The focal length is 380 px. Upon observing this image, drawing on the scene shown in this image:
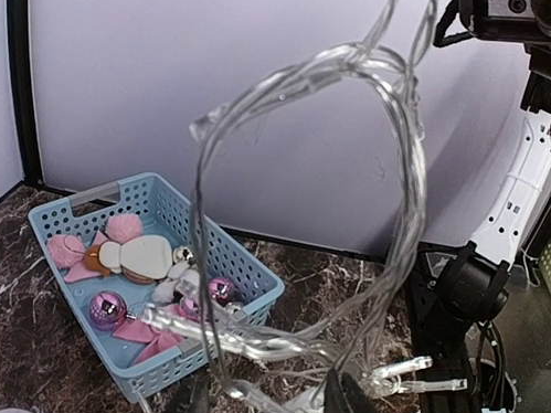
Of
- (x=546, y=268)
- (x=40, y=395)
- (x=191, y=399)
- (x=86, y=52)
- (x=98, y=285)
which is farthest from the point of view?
(x=546, y=268)

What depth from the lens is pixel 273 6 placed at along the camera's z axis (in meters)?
0.484

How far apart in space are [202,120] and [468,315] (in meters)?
0.479

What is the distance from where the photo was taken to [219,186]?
0.654 m

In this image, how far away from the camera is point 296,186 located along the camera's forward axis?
2.085ft

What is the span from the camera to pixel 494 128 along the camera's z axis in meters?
0.539

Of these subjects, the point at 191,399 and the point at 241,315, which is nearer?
the point at 191,399

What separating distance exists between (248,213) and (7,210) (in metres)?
0.440

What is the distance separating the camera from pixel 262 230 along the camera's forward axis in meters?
0.695

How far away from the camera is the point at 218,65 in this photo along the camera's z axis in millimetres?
540

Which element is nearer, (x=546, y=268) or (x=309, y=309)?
(x=309, y=309)

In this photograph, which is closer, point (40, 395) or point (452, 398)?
point (40, 395)

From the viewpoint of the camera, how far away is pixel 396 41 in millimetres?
489

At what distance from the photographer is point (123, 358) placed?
1.239ft

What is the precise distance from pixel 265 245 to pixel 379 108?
0.907 ft

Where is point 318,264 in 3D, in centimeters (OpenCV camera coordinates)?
(6.6, 8.9, 57.7)

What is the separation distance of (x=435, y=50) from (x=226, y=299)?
17.85 inches

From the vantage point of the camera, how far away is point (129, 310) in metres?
0.431

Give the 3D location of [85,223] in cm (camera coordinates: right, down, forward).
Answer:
(-27.7, 2.7, 50.5)

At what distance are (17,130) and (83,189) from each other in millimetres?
184

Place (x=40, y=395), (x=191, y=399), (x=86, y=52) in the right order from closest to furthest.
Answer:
(x=191, y=399)
(x=40, y=395)
(x=86, y=52)

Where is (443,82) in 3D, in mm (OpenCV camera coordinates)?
(255, -185, 513)

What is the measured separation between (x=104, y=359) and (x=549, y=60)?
0.414m
